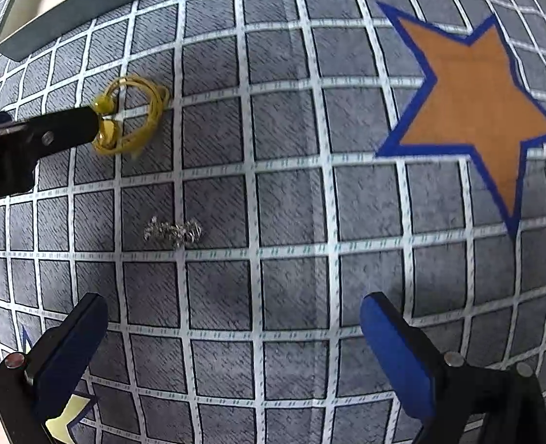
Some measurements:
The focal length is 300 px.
Need depth of the spot at x=272, y=345 from the camera. Use centimetres.
Answer: About 14.5 centimetres
What depth does the camera see the spot at x=132, y=384 at? Use centimetres.
Answer: About 15.2 centimetres
How far off is the spot at x=206, y=329 from whoever took this picture? Use centimetres.
Answer: About 14.9 centimetres
Please tell me the depth of the spot at x=211, y=155 as seen from the camera. Use centimetres.
Answer: About 15.2 centimetres
How far from the camera would you say the spot at x=24, y=310 is? Use centimetres.
Answer: About 16.4 centimetres
At what distance from the camera does the spot at x=157, y=327 appear? Use centimetres.
Answer: About 15.2 centimetres
What distance is the spot at x=180, y=30 from the camera at? Use centimetres.
Answer: About 15.7 centimetres
distance the spot at x=24, y=310 and the spot at x=206, y=329
Use centimetres.
Answer: About 15.3 centimetres
